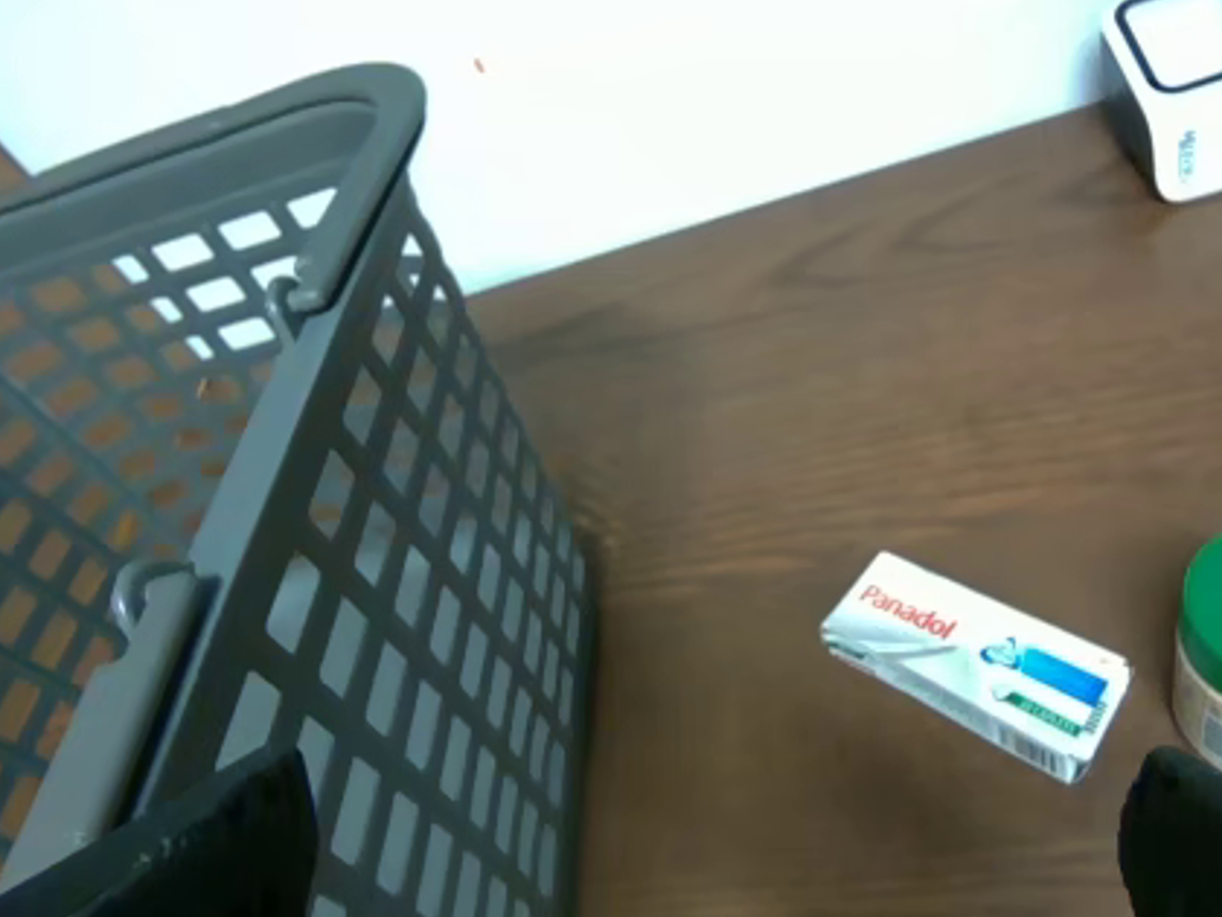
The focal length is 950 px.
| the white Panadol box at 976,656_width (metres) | 0.05 |
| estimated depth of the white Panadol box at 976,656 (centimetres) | 39 |
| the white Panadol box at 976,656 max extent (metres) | 0.12 |
